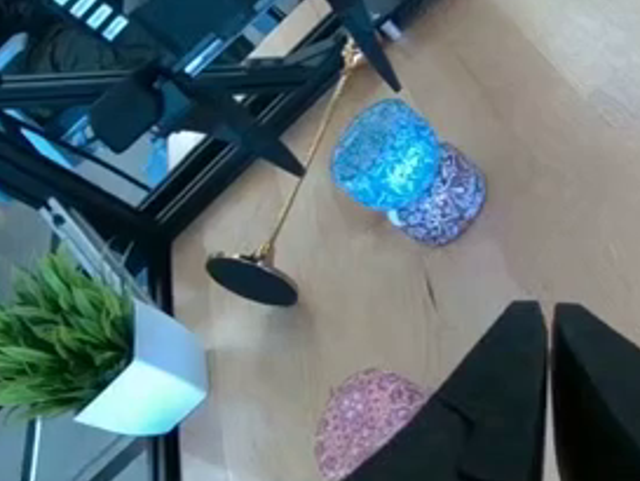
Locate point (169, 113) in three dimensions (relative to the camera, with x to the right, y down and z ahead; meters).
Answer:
(-0.074, -0.065, 0.411)

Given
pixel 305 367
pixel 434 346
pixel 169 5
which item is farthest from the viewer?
pixel 305 367

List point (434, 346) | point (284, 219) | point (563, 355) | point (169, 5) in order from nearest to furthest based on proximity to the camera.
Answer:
point (563, 355) → point (169, 5) → point (434, 346) → point (284, 219)

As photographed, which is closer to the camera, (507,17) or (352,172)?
(352,172)

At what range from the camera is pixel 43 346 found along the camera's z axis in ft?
1.730

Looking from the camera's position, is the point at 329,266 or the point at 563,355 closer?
the point at 563,355

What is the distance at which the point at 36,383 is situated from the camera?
53.2cm

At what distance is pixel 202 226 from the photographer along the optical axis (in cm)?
73.3

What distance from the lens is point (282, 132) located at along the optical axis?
2.305 ft

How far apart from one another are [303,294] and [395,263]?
0.284ft

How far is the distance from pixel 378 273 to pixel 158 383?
17.2 cm

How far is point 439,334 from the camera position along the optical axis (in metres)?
0.438

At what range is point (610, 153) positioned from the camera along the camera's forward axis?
403 mm

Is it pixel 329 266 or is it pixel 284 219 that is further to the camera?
pixel 284 219

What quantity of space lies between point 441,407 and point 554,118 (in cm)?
41.2

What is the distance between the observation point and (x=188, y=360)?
59.0 cm

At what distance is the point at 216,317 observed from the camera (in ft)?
2.066

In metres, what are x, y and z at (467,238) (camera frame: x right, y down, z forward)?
(0.091, -0.001, 0.459)

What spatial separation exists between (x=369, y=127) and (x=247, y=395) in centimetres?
21.4

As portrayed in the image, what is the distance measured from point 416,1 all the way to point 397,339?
0.318m

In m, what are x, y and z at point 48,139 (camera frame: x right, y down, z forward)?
(-0.224, -0.087, 0.705)

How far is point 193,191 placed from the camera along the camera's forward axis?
0.743m

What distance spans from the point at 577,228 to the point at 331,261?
0.670 feet
